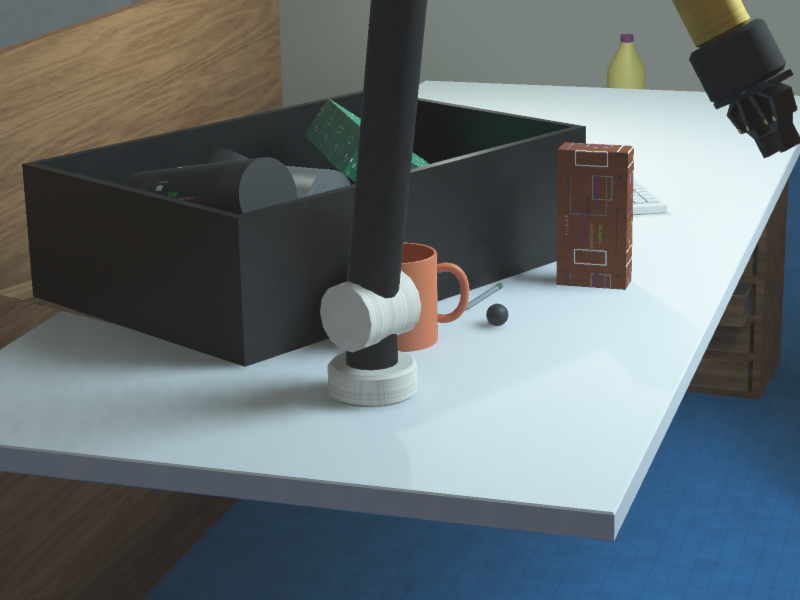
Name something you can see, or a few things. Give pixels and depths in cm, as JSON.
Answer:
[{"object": "box", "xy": [594, 215], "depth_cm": 225.1}]

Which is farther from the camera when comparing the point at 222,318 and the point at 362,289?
the point at 222,318

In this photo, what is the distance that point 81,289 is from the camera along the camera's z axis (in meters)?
2.208

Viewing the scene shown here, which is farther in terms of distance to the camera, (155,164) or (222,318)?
(155,164)

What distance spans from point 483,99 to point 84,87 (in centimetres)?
83.7

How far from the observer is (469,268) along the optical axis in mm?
2265

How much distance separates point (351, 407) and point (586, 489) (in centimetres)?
31.4

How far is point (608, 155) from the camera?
2.223 metres

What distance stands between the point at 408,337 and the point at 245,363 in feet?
0.610

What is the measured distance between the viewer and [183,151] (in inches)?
94.56

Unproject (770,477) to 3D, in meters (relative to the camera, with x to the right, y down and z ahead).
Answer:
(0.754, 0.361, 3.719)

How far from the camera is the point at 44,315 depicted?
2.834m

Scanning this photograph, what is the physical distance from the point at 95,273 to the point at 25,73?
652 millimetres

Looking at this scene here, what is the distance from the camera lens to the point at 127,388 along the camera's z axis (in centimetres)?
196.5

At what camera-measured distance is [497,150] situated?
7.411ft

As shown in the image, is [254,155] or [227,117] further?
[227,117]

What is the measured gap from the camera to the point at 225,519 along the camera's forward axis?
3.574 m

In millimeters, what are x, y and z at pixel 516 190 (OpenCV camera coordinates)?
(147, -138, 2301)
